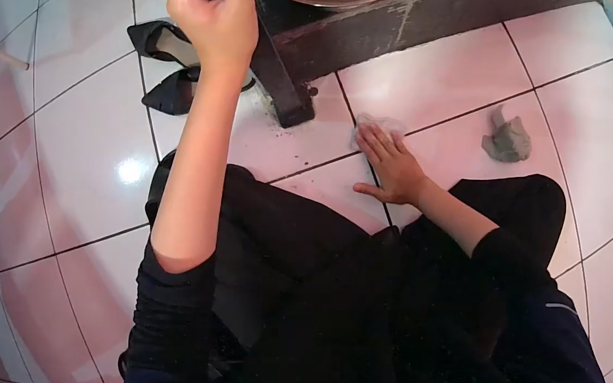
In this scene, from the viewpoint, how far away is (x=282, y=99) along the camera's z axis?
509 millimetres

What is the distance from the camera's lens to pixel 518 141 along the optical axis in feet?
1.735

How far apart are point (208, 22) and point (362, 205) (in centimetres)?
45.8

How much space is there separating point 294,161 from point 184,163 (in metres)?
0.371

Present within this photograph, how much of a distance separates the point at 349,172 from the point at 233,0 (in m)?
0.441

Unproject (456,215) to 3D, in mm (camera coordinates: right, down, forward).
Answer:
(215, 38, 451)

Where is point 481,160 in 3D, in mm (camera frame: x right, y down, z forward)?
(334, -53, 581)

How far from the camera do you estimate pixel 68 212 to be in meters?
0.689

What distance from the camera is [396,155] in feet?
1.846

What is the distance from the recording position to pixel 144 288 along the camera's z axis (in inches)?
10.45

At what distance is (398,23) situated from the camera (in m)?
0.491

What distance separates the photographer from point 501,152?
0.574 m

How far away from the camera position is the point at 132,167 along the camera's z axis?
0.667 meters

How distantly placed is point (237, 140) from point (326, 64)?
22.4 cm

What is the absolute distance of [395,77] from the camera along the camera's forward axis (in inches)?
23.91

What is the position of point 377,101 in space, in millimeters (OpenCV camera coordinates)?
(134, -169, 611)
